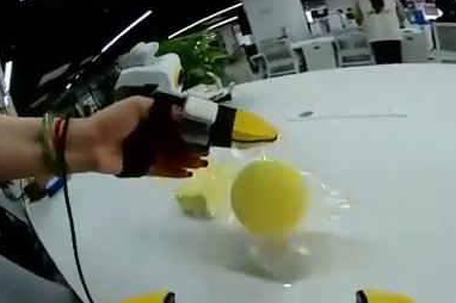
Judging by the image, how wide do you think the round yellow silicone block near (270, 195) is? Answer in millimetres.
78

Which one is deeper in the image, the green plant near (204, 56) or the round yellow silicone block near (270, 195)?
green plant

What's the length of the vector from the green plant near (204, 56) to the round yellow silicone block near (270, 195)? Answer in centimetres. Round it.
71

